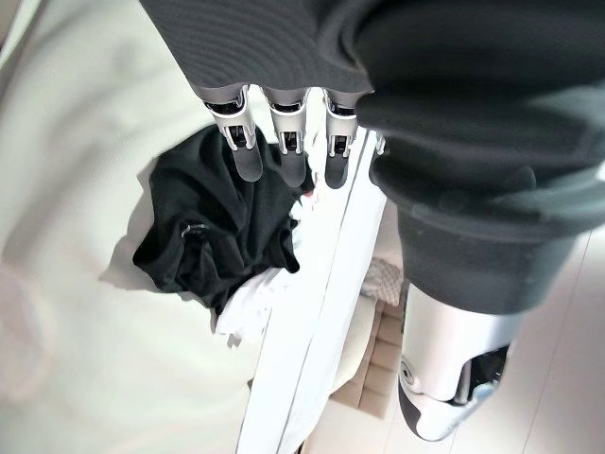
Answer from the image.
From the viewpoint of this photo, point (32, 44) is 369 mm away.
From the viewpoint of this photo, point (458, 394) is 81 mm away.
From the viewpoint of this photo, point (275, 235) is 477 mm away.
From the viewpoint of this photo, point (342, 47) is 65 mm away.
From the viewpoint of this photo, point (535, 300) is 68 mm away.
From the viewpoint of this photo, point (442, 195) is 58 mm away.
